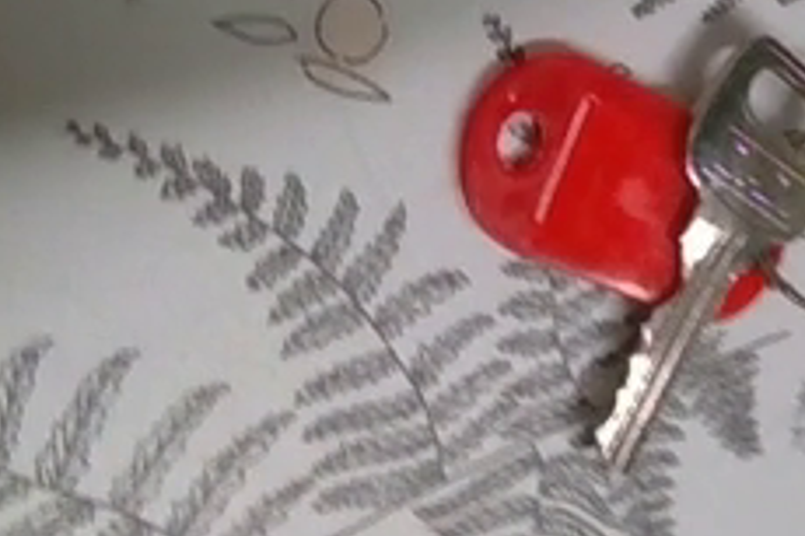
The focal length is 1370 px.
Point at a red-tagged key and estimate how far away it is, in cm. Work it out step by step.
Pixel: (572, 152)
Endpoints: (547, 266), (620, 76)
Apparent size = √((620 - 547)² + (266 - 76)²) = 204 px
Real size ≈ 2.2 cm
Distance from the camera = focal length × real size / apparent size = 1370 × 2.2 / 204 = 14.8 cm
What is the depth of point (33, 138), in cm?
11.4
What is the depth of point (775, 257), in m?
0.17
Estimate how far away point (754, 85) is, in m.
0.16
